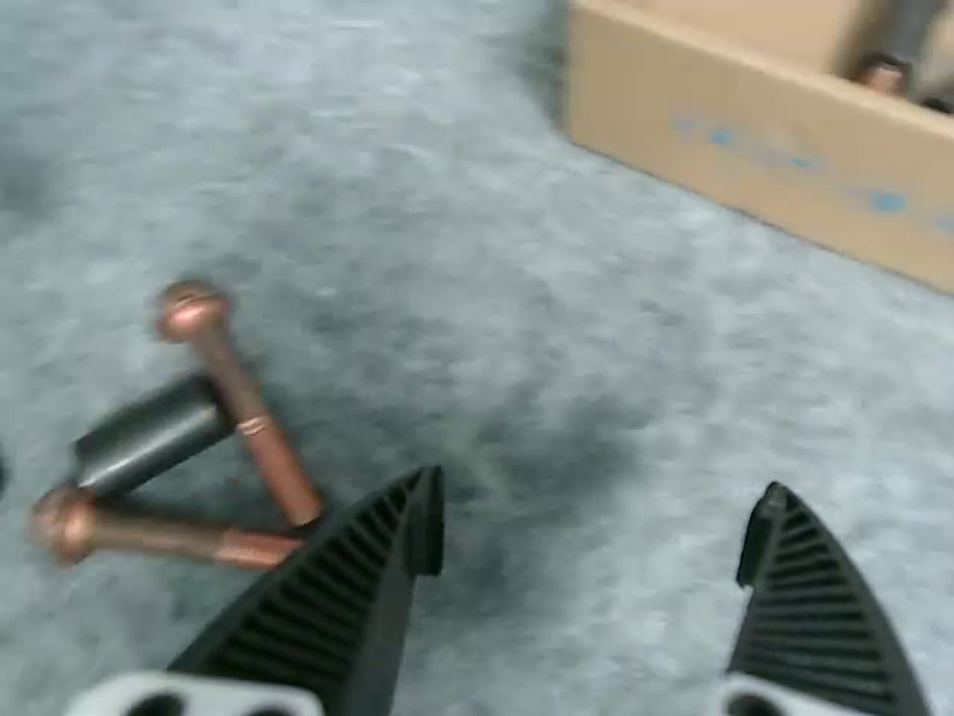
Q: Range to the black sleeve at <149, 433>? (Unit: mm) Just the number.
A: 164
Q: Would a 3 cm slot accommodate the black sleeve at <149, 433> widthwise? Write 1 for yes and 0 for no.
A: 1
